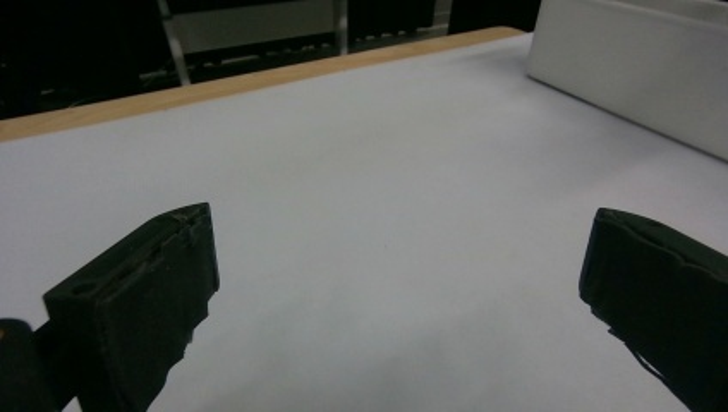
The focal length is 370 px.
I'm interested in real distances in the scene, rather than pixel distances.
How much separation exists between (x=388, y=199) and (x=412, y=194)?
1.8cm

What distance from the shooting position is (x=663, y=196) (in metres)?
0.276

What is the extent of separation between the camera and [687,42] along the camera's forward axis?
303 mm

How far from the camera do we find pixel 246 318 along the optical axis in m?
0.190

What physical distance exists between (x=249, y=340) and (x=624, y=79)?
1.299ft

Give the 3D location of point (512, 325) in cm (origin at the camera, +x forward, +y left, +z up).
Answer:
(19.1, -7.6, -6.1)

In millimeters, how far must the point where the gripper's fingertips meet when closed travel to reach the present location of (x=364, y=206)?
145

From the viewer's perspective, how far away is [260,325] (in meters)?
0.187

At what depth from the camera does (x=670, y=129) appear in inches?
13.25

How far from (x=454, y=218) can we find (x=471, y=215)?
0.013 meters

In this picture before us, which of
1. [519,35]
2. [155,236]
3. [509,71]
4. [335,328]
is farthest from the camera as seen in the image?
[519,35]

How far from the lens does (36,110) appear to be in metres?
1.498

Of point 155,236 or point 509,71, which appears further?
point 509,71

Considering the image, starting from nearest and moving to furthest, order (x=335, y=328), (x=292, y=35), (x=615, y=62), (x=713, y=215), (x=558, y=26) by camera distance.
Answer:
(x=335, y=328)
(x=713, y=215)
(x=615, y=62)
(x=558, y=26)
(x=292, y=35)

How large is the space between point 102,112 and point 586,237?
1.508 ft

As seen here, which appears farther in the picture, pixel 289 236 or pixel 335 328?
pixel 289 236

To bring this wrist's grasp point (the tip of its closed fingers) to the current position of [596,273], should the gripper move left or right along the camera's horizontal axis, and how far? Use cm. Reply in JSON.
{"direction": "right", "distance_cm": 4.4}

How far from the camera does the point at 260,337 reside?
182 mm

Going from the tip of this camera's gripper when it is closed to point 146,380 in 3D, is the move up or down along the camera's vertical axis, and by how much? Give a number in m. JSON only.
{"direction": "down", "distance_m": 0.023}

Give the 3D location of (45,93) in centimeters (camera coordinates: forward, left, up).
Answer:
(163.5, 140.9, 50.0)

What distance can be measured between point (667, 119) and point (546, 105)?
0.102 m

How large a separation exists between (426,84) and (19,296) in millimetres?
384

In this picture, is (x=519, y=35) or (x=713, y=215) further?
(x=519, y=35)

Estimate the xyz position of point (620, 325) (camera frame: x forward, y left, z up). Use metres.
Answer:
(0.080, -0.056, -0.026)

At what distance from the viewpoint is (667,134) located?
1.120 ft

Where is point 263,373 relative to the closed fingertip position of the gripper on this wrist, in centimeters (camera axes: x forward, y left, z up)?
(5.5, 5.5, -6.8)

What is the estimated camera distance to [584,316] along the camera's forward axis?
19.6cm
